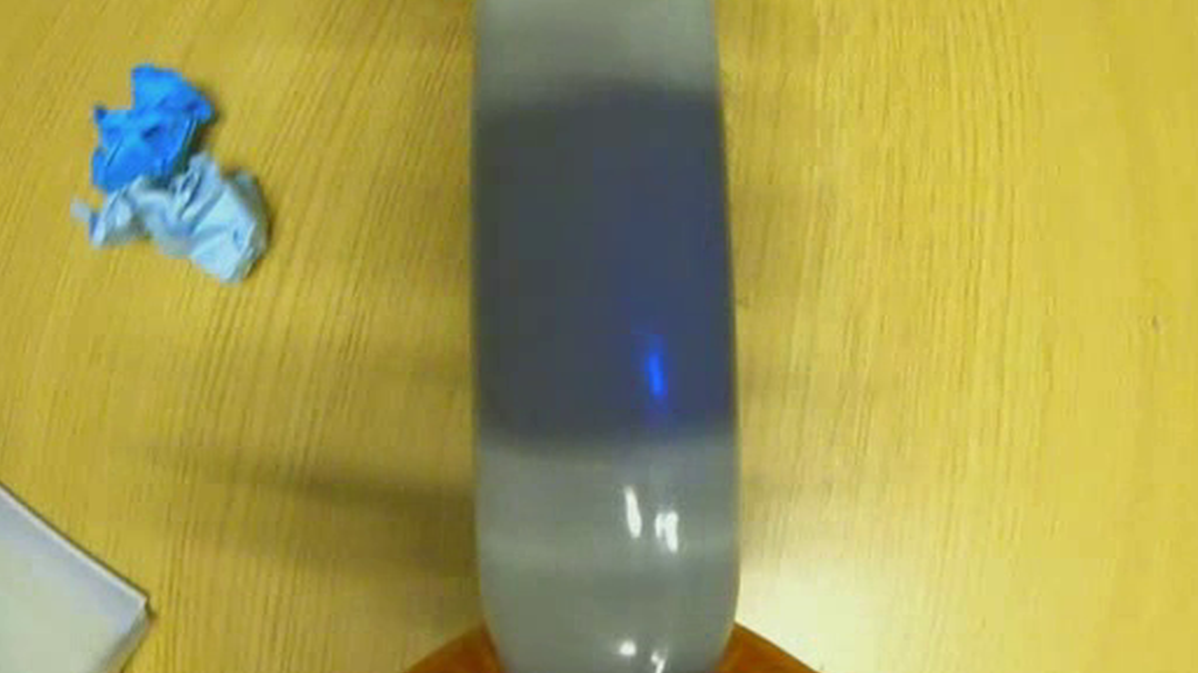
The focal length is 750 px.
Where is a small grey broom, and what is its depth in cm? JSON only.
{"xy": [601, 279], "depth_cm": 9.6}
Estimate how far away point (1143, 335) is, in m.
0.204
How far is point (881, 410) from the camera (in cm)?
19.8
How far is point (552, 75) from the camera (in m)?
0.102
